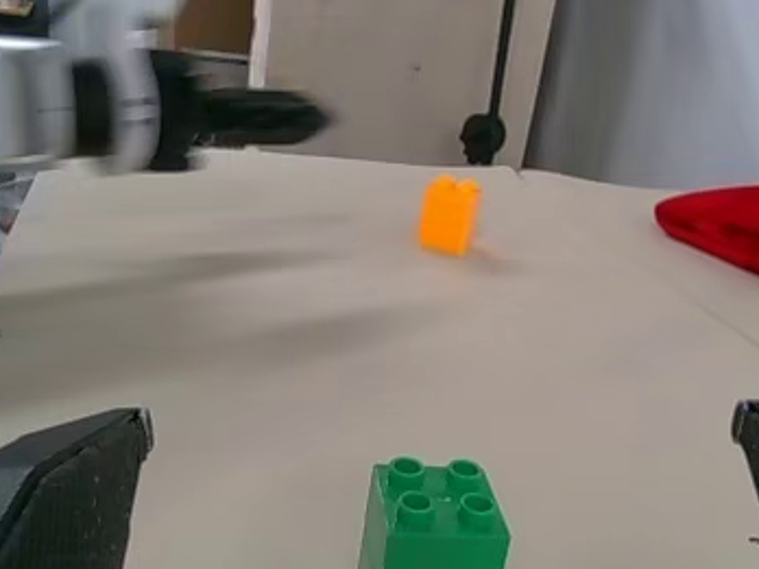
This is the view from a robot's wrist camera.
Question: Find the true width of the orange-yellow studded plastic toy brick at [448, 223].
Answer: about 3.4 centimetres

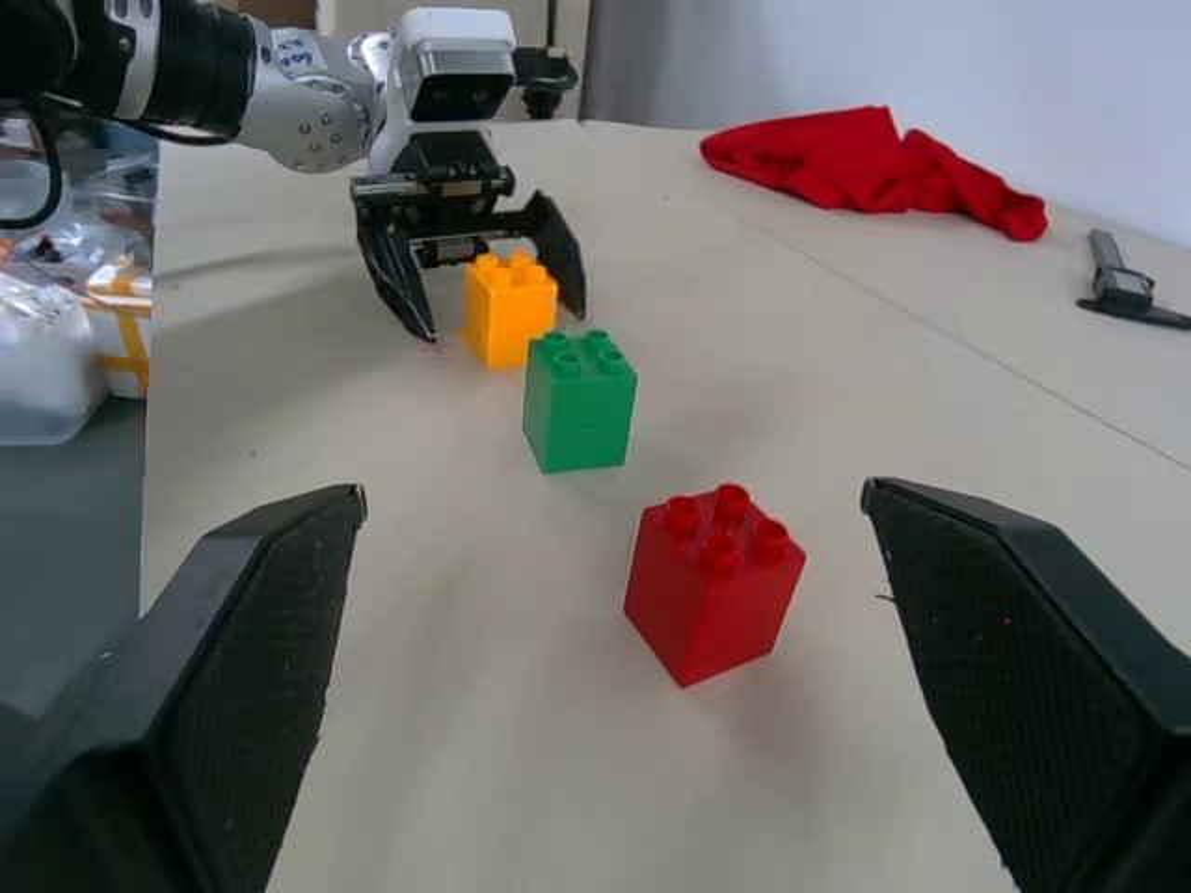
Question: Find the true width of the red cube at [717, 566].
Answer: about 5.0 centimetres

